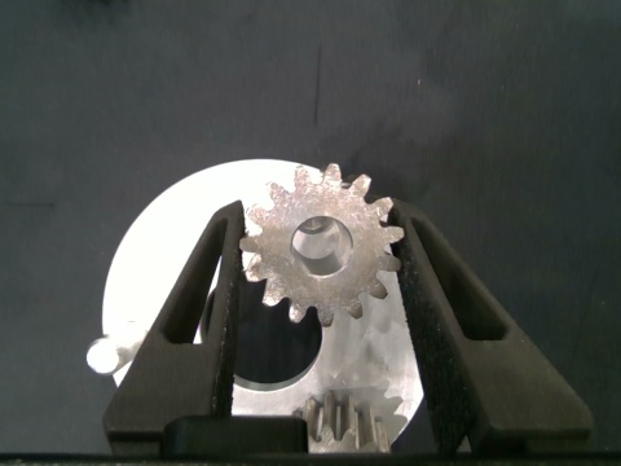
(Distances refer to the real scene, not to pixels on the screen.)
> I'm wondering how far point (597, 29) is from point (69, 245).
About 8.9 inches.
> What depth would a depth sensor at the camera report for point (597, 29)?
About 6.2 inches.
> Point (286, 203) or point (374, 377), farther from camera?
Point (374, 377).
